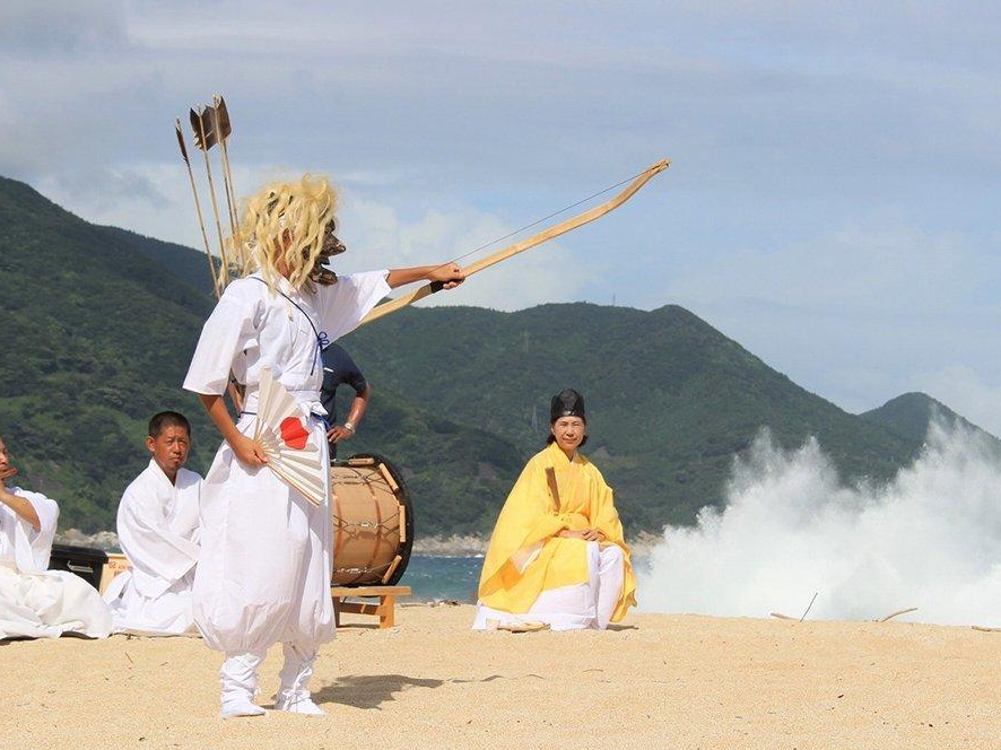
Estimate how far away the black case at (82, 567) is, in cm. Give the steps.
Edge pixels: (50, 555), (103, 570)
Actual size ≈ 35.7 cm
Size in pixels = √((103 − 50)² + (570 − 555)²) = 55 px
Focal length ≈ 1660 px
Distance from the camera = focal length × actual size ÷ size in pixels = 1660 × 35.7 ÷ 55 = 1077.5 cm
